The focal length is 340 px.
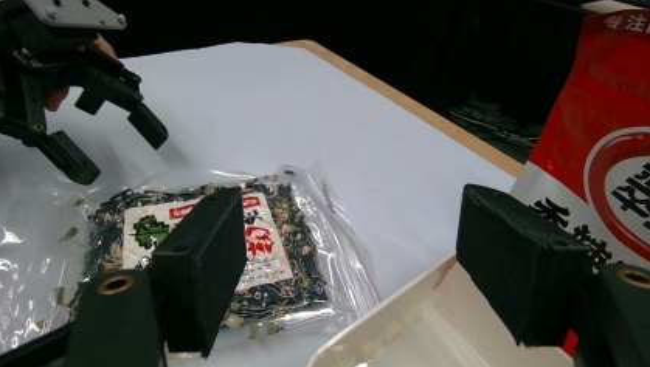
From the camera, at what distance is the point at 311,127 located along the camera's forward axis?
44.7cm

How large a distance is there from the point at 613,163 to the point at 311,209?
0.725 feet

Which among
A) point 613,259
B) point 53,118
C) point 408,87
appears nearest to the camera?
point 613,259

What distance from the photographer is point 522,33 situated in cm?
183.1

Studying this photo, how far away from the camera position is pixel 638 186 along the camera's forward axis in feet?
0.56

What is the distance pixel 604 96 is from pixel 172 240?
0.733 feet

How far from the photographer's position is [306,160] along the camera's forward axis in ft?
1.29

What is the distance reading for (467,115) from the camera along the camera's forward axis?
79.37 inches

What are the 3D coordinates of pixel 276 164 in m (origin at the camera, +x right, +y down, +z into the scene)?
(-0.054, -0.021, 0.380)

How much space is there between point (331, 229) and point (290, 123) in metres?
0.20

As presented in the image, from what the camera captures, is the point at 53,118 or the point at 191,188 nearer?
the point at 191,188

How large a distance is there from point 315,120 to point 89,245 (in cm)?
29.9

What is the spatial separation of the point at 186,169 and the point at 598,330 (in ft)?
1.16

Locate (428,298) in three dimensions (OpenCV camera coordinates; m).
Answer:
(0.080, 0.089, 0.261)

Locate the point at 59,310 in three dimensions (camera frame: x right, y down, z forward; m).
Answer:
(-0.175, 0.084, 0.219)

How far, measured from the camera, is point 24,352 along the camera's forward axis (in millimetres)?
55

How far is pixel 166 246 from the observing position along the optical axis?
67 millimetres

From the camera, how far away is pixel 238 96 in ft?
1.59

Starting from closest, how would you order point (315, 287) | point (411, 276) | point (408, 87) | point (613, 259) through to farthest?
point (613, 259) < point (315, 287) < point (411, 276) < point (408, 87)

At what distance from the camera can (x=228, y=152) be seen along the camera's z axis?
0.38 m

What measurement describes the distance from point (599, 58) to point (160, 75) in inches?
20.38

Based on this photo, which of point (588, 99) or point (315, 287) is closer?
point (588, 99)

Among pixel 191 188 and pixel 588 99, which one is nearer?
pixel 588 99
